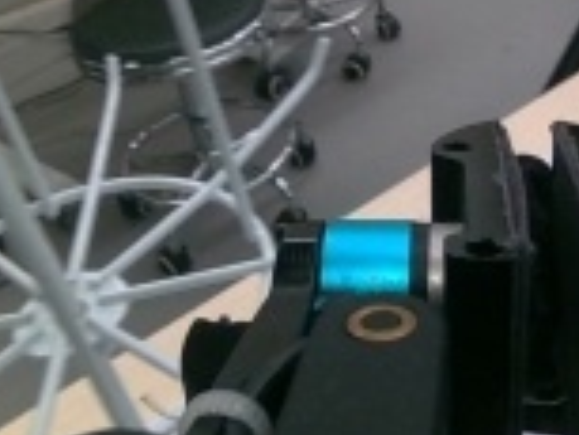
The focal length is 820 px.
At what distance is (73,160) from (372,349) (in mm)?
1781

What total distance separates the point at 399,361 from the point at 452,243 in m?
0.020

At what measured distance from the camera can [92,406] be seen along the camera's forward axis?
48.2cm

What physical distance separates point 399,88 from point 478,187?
1.739 m

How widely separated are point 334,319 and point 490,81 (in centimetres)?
176.0

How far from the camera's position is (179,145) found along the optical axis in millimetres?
1706

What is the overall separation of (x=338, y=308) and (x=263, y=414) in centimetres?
1.0

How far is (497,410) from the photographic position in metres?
0.080

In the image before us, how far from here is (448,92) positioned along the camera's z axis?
68.56 inches

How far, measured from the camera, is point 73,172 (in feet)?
5.753

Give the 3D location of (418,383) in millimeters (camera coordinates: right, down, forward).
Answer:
(10, 12, 62)

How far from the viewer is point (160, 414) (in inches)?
17.87

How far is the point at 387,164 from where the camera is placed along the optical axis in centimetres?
159.3

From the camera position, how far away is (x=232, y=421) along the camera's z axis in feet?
0.220

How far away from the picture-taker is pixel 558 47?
5.916 ft

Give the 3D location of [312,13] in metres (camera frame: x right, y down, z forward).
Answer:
(0.056, -0.465, 1.865)

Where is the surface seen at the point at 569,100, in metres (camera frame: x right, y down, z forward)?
(0.219, -0.091, 0.613)
